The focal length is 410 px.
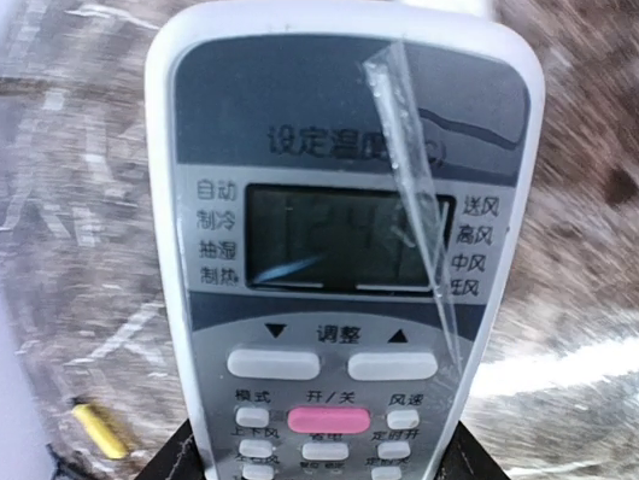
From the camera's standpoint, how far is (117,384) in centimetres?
35.6

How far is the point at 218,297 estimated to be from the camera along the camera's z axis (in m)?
0.06

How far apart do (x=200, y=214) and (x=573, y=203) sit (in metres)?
0.15

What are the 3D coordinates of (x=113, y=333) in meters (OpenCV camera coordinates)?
(-0.188, 0.086, 0.340)

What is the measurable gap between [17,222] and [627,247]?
0.63m

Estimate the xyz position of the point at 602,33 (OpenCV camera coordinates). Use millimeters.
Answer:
(112, -80, 122)

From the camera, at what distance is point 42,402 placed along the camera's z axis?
0.54 metres

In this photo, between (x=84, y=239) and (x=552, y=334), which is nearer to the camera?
(x=552, y=334)

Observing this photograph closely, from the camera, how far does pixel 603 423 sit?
0.14 meters

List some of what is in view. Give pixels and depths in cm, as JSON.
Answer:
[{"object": "remote", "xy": [344, 262], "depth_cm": 5.5}]

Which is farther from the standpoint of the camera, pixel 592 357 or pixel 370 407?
pixel 592 357

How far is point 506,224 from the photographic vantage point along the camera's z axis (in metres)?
0.05

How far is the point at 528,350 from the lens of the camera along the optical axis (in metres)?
0.16

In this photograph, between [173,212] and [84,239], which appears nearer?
[173,212]

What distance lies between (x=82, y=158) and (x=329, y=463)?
0.35m

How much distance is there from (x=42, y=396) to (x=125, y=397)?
33.2cm

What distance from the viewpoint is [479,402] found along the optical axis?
0.569 feet

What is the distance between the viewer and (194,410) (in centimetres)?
6.9
